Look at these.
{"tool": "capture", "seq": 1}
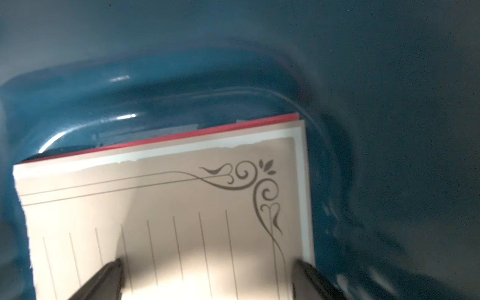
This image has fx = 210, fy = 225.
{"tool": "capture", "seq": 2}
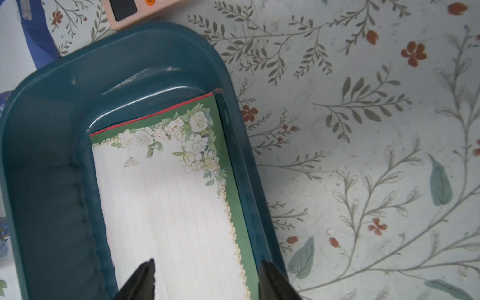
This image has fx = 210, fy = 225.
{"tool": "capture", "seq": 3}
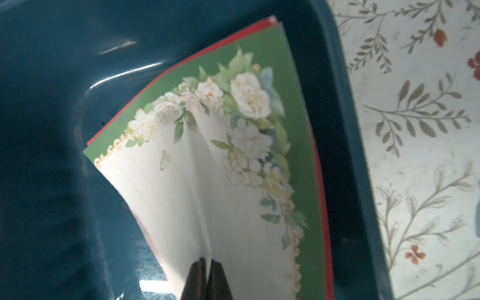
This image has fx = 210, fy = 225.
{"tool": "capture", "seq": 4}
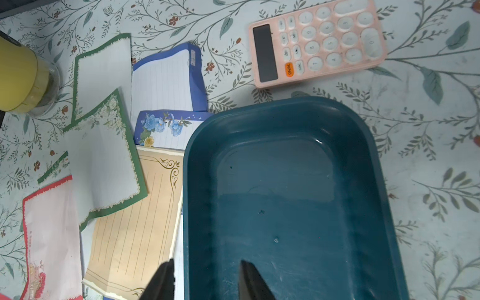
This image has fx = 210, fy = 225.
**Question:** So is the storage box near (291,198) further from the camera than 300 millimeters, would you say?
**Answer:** Nope.

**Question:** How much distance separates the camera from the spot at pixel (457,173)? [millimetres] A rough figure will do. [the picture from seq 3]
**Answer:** 164 millimeters.

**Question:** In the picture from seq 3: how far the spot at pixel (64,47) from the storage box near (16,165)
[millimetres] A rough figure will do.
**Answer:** 62 millimeters.

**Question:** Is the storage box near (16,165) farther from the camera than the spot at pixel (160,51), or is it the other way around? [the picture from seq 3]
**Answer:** The spot at pixel (160,51).

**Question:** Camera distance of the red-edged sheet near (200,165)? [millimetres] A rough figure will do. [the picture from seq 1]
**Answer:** 89 millimeters.

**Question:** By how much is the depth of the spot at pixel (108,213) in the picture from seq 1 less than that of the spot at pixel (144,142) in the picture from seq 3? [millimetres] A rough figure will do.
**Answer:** 29 millimeters.

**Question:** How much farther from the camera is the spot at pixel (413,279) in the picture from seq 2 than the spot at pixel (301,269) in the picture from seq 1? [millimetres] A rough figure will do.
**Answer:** 80 millimeters.

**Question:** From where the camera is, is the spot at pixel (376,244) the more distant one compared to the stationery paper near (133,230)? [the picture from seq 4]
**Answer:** Nope.

